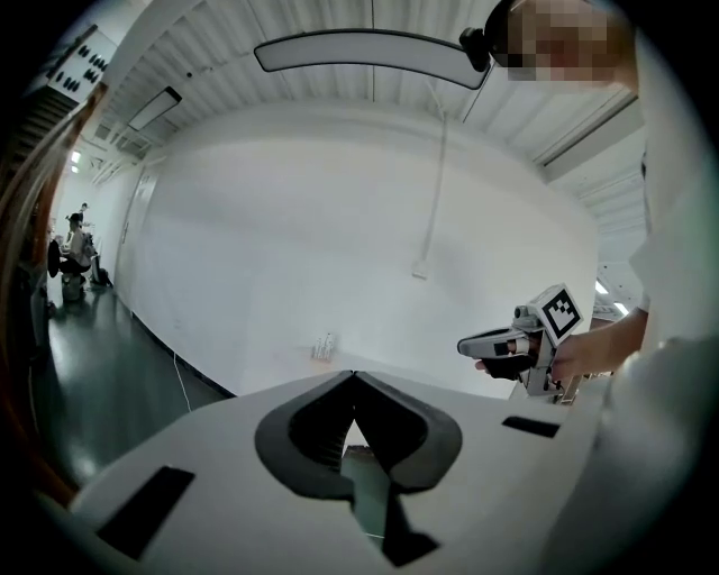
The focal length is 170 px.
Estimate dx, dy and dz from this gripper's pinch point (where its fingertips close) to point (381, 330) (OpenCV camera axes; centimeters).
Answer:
(12.5, 19.5, 85.3)

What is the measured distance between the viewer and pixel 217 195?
3.423ft

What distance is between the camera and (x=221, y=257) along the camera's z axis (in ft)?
3.391

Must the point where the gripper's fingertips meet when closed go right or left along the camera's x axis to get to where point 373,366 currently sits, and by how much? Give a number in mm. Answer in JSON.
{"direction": "right", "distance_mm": 83}

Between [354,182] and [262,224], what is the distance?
0.665m

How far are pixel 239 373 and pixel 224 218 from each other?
3.826 feet

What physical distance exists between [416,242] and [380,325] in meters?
0.532

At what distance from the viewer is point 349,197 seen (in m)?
0.976

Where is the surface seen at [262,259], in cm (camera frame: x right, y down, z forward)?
(-62.4, -18.2, 101.1)

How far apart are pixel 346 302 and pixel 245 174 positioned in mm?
1259

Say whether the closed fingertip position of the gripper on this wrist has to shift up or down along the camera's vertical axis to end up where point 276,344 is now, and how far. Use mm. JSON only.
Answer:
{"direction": "down", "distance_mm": 309}

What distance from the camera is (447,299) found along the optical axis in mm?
940

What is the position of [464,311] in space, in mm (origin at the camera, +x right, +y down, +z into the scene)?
(647, 145, 933)

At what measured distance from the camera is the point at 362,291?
970mm

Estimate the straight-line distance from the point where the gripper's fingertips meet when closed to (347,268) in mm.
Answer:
884

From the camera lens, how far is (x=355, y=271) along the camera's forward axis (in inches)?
38.32

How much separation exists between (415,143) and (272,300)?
144.9 cm

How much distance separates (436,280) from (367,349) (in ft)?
1.889

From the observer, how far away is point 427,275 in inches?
37.28

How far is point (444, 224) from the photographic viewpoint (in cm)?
94.1

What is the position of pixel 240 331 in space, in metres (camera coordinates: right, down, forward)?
(-0.812, 0.304, 1.020)

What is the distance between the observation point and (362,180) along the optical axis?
0.972 meters
